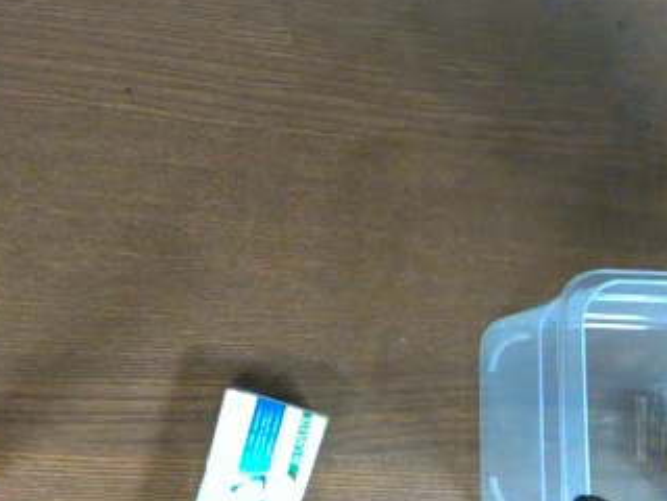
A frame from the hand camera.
- Find the real distance, not the image one, between point (415, 487) and point (234, 155).
A) 3.7 inches
B) 7.8 inches
- B) 7.8 inches
- What's the depth to point (261, 276)?
A) 13.9 inches
B) 28.9 inches
C) 3.2 inches
D) 6.7 inches
- A) 13.9 inches
- How much distance separates the camera from point (415, 487)?
A) 64.2 inches
B) 29.8 inches
C) 13.8 inches
D) 138.4 inches
- C) 13.8 inches
- Point (570, 19) is how far from the camera?
A) 8.4 inches
B) 17.2 inches
- B) 17.2 inches
